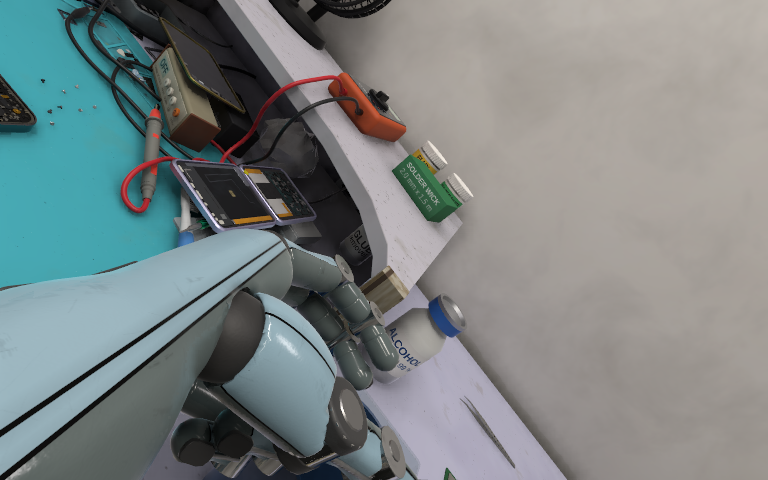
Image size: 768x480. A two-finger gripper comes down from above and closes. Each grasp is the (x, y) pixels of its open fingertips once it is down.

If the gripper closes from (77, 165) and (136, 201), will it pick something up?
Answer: No

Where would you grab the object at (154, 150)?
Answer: [[116, 124], [177, 157]]

